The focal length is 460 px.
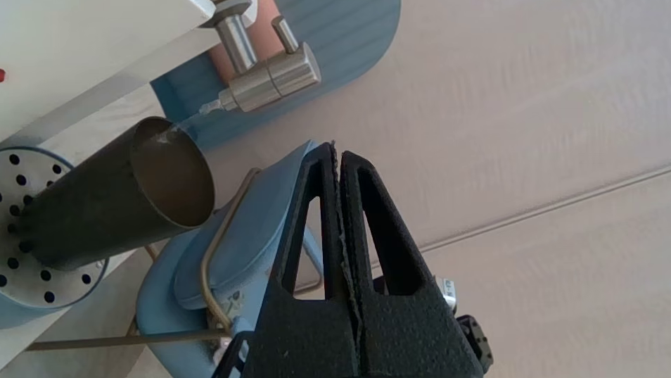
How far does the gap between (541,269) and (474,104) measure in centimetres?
51.9

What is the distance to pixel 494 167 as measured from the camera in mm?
1290

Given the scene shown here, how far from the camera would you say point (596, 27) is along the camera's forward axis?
3.751 ft

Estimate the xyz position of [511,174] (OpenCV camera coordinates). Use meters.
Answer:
(0.473, -0.039, 1.290)

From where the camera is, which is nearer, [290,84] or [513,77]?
[290,84]

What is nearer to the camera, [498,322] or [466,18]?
[466,18]

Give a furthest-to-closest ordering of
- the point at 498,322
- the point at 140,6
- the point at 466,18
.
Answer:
the point at 498,322 > the point at 466,18 > the point at 140,6

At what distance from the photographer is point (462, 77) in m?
1.22

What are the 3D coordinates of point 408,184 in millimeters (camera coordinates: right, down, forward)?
(205, -13, 1340)

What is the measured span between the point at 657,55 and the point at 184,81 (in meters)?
1.22

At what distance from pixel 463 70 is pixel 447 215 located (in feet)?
1.34

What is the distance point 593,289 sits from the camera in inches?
53.83

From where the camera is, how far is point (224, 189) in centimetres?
141.8

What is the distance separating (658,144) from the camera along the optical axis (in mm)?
1214

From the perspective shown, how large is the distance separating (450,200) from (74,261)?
3.764 feet

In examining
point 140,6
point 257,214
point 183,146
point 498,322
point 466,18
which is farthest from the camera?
point 498,322

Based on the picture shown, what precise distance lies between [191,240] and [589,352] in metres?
1.21

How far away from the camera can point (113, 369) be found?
4.250 feet

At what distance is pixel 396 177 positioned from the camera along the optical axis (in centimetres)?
133.6

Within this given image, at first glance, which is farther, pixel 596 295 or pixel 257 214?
pixel 596 295

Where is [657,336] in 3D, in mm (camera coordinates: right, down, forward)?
(905, 415, 1389)

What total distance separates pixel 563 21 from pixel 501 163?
14.77 inches

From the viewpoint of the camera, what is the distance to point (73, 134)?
453 mm
